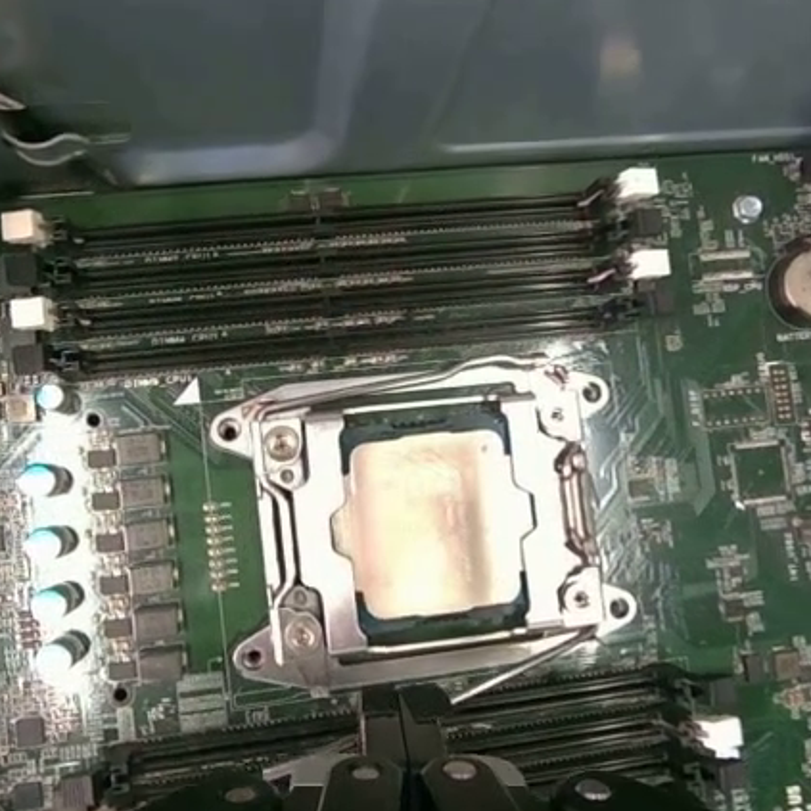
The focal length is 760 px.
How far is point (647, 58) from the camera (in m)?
0.16
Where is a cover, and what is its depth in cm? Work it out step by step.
Location: (298, 533)
Opposite edges: (263, 542), (589, 501)
Span in pixels = sqrt((589 - 263)^2 + (542 - 501)^2) = 329 px
Actual span ≈ 8.2 cm
Depth = focal length * actual span / span in pixels = 760 * 8.2 / 329 = 18.9 cm
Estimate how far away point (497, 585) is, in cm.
18.6
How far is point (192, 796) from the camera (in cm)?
10.1
